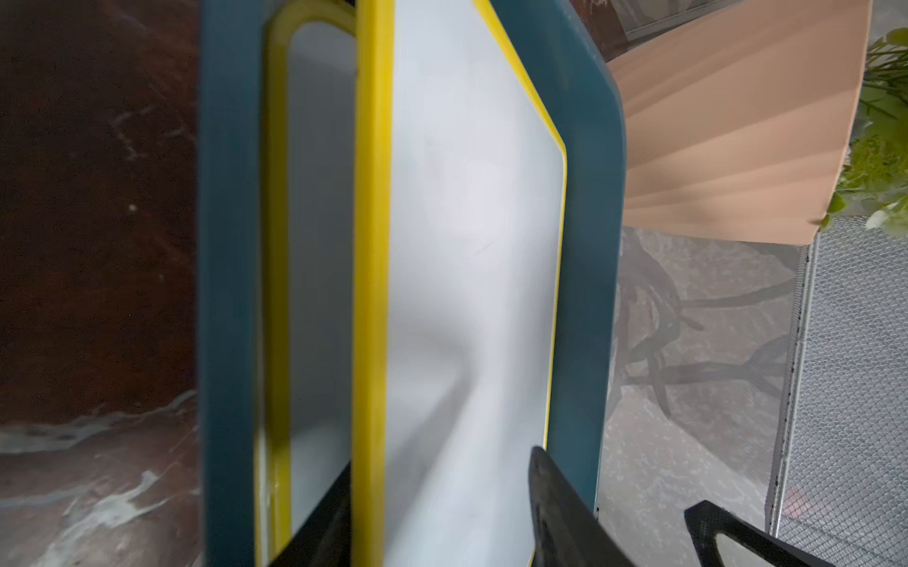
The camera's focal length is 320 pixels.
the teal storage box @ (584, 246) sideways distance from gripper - Right by 104mm
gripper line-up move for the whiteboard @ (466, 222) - Right by 4mm, up by 59mm
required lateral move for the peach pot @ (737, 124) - Right
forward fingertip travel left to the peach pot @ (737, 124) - 189mm
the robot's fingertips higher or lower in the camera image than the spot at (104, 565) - Higher
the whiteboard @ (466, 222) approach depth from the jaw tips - 34mm
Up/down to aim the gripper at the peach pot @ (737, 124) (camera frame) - Up
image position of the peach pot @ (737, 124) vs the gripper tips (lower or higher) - Higher
